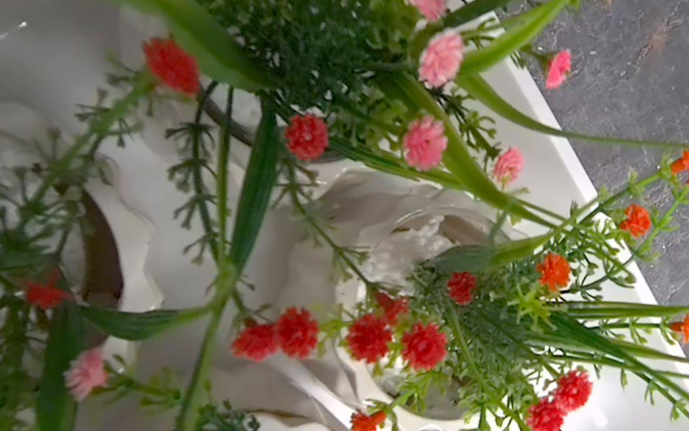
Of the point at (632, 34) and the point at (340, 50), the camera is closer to the point at (340, 50).
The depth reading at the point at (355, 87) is 0.14 m.
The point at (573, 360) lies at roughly 0.16 m from the camera.
